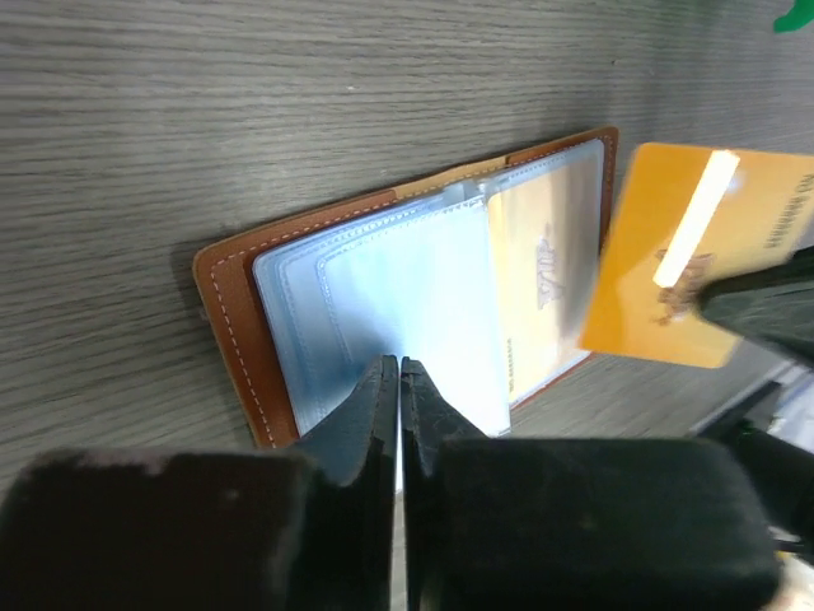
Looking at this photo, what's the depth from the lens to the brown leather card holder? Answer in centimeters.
about 12 centimetres
